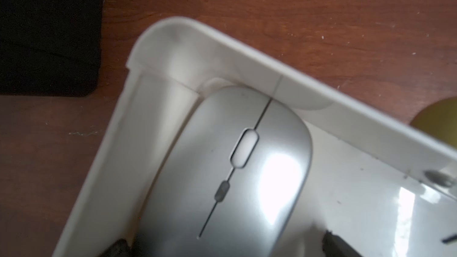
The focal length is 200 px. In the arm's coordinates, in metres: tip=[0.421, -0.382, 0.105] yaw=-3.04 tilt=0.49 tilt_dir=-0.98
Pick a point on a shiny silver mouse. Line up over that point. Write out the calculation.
Shiny silver mouse: pixel (227, 180)
Going straight down, the gripper lands at: (254, 184)
Offset right in the picture ≈ -0.002 m
Offset up in the picture ≈ 0.026 m
Picture right, in the arm's axes = (cos(yaw), sin(yaw)) = (cos(-3.04), sin(-3.04)) = (-0.995, -0.101)
Picture up, in the arm's axes = (-sin(yaw), cos(yaw)) = (0.101, -0.995)
Move = offset right × picture right + offset up × picture up = -0.002 × (-0.995, -0.101) + 0.026 × (0.101, -0.995) = (0.005, -0.026) m
New position = tip + move = (0.421, -0.382) + (0.005, -0.026) = (0.426, -0.408) m
Distance to move = √(0.005² + (-0.026)²) = 0.026 m
Already lined up (within 0.02 m)? 0.026 ≥ 0.02, so no
